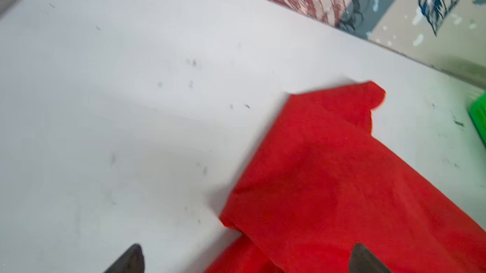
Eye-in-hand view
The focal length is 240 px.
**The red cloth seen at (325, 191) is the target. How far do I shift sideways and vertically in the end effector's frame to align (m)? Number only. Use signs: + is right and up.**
0.096, -0.109

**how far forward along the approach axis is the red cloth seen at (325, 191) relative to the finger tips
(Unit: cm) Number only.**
15.0

